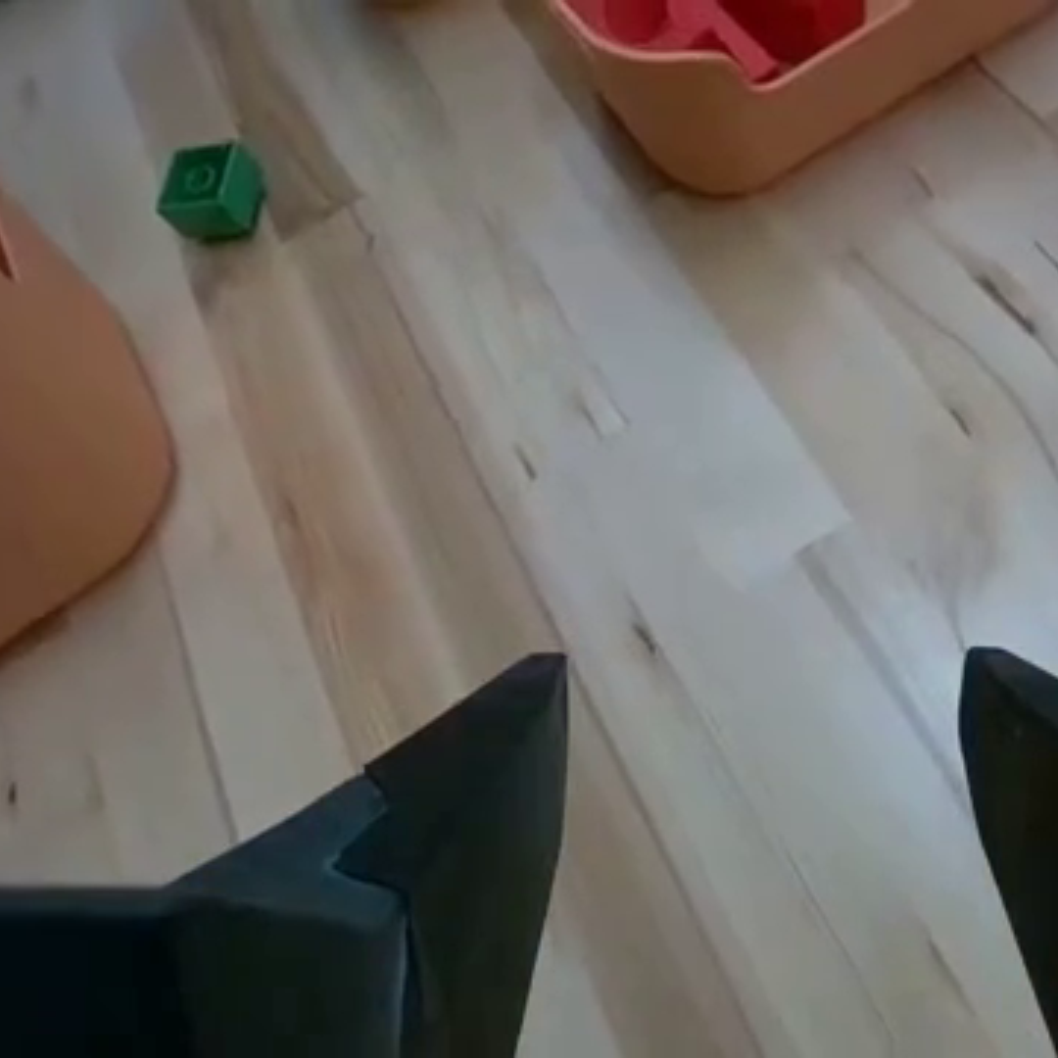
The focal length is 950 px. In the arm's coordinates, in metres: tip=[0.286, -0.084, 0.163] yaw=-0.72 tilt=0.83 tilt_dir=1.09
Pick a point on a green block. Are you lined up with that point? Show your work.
Green block: at (213, 189)
Spot straight below the gripper: (855, 862)
Error right in the picture ≈ -0.240 m
Error up in the picture ≈ 0.266 m
Picture right, in the arm's axes = (cos(yaw), sin(yaw)) = (cos(-0.72), sin(-0.72)) = (0.752, -0.659)
Picture up, in the arm's axes = (-sin(yaw), cos(yaw)) = (0.659, 0.752)
Move = error right · picture right + error up · picture up = -0.240 · (0.752, -0.659) + 0.266 · (0.659, 0.752) = (-0.005, 0.358) m
Goal = tip + move = (0.286, -0.084) + (-0.005, 0.358) = (0.281, 0.274) m
Distance to move = √((-0.005)² + 0.358²) = 0.358 m
Lined up (within 0.02 m)? 0.358 ≥ 0.02, so no
